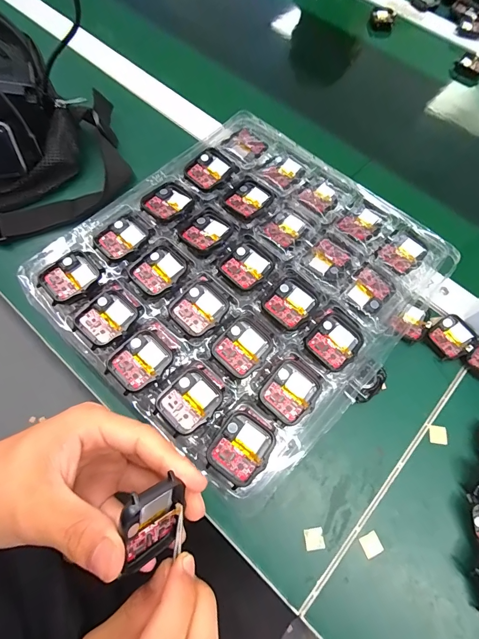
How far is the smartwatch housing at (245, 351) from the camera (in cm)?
26.8
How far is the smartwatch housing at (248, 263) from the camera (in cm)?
29.2
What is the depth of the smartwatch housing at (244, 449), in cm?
23.9
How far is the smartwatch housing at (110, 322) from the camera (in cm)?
27.1
